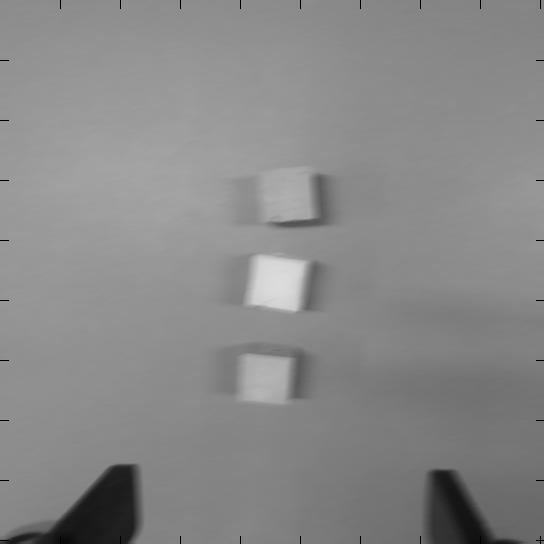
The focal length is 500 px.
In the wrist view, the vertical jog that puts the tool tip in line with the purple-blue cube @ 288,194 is 15.9 cm up.
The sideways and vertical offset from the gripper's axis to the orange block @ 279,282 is 3.1 cm to the left and 6.0 cm up.
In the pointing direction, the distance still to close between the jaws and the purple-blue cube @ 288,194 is 41.1 cm.
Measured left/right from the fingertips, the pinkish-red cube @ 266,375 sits 4.8 cm to the left.
